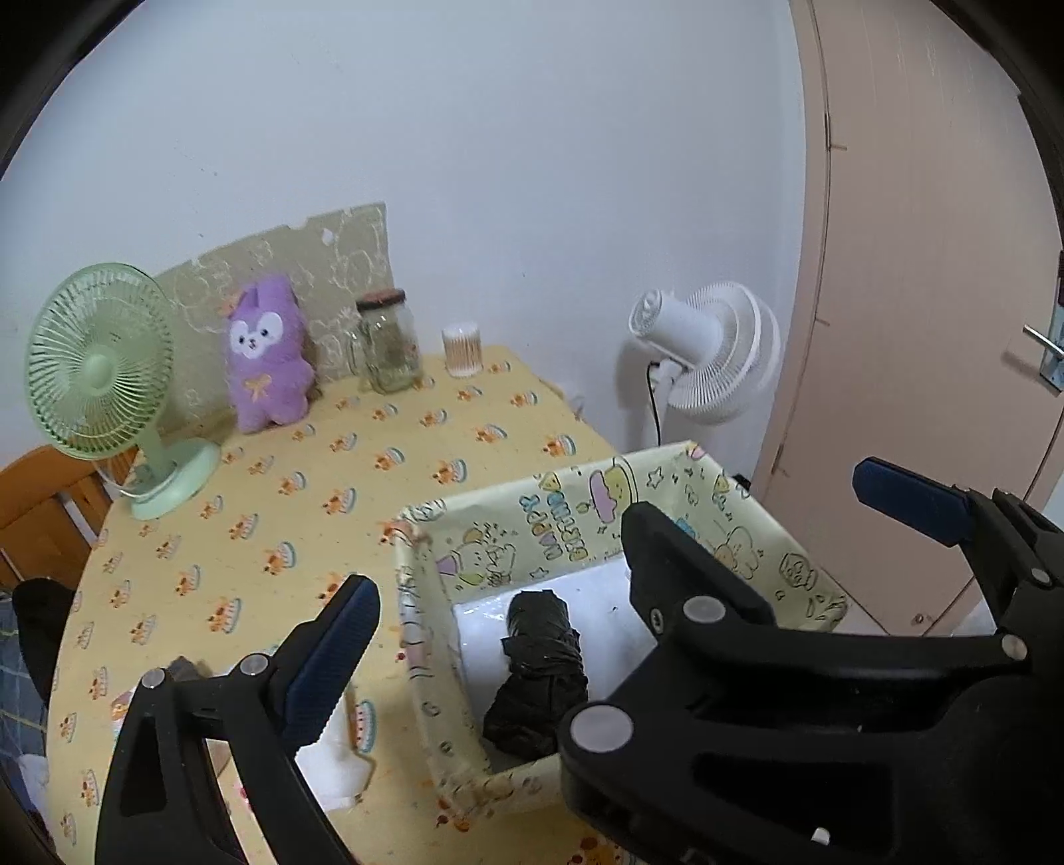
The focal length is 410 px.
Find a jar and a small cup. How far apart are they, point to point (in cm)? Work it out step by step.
Jar: at (382, 352), depth: about 53.6 cm
Small cup: at (463, 355), depth: about 58.5 cm
Offset in the image plane: about 11.0 cm
Depth offset = 58.5 - 53.6 = 4.9 cm
Distance = sqrt(offset in the image plane^2 + depth offset^2) = sqrt(11.0^2 + 4.9^2) = 12.0 cm
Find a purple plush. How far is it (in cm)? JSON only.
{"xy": [271, 380], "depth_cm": 48.0}
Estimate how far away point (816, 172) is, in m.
0.677
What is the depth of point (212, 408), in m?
0.545
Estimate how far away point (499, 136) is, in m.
0.511
